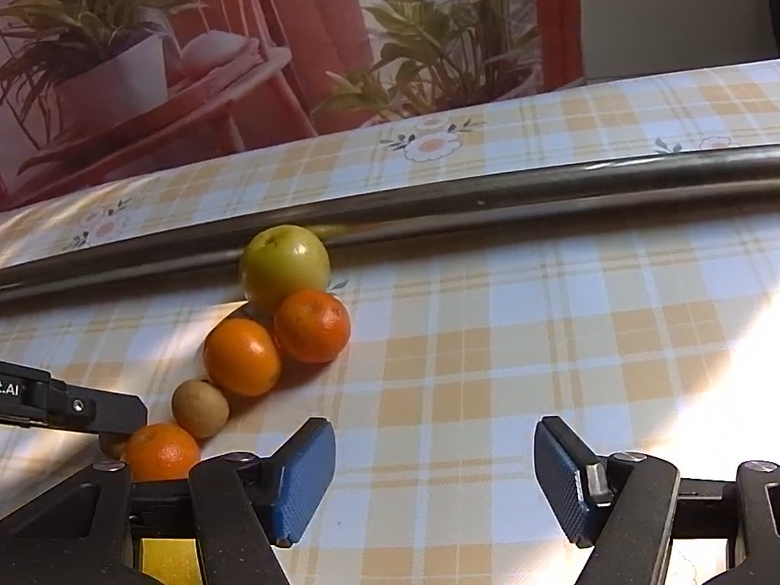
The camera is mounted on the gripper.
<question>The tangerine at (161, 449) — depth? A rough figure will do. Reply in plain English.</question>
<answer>The tangerine at (161, 449) has a depth from the camera of 0.23 m.</answer>
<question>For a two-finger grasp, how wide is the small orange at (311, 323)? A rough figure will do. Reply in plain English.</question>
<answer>The width of the small orange at (311, 323) is 0.04 m.</answer>
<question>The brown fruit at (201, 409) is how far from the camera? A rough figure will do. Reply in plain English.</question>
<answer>Along the camera's viewing axis, the brown fruit at (201, 409) is 0.25 m out.</answer>
